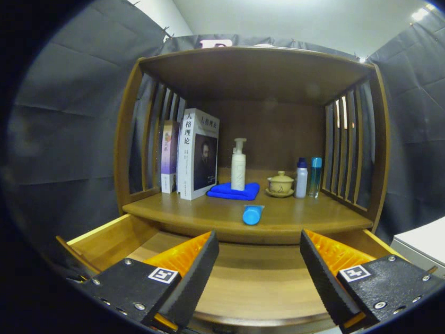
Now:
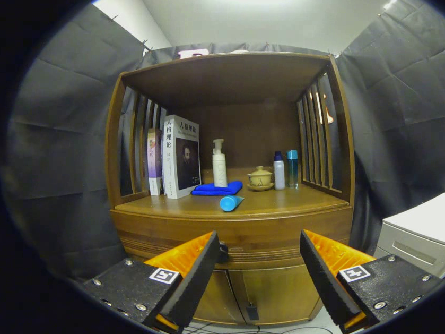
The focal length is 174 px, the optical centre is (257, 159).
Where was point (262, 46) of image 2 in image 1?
[288, 42]
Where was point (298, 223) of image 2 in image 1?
hidden
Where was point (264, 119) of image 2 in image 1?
[290, 120]
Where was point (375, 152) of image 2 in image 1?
[392, 163]
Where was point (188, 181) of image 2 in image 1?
[204, 181]
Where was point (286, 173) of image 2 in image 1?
[308, 181]
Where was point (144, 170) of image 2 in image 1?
[156, 164]
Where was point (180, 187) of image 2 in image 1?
[195, 187]
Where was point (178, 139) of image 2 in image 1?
[197, 135]
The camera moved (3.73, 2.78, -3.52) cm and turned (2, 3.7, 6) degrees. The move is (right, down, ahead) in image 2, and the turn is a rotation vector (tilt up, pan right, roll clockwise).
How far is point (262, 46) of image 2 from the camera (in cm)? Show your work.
In image 1: (288, 42)
Lens distortion: too large to triangulate
Depth ≈ 147.6 cm
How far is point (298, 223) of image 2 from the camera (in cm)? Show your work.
In image 1: hidden, so can't triangulate
Depth ≈ 30.2 cm
